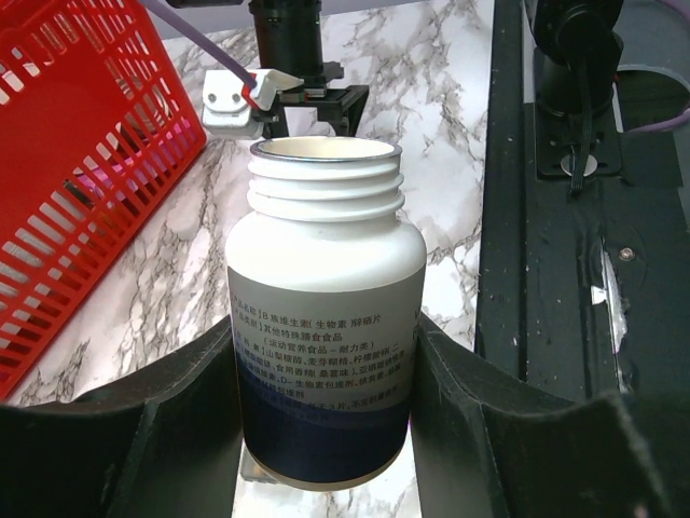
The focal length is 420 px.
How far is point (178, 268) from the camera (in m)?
0.450
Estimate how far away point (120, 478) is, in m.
0.061
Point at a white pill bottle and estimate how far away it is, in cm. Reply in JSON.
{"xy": [327, 267], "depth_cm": 8.7}
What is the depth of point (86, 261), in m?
0.441
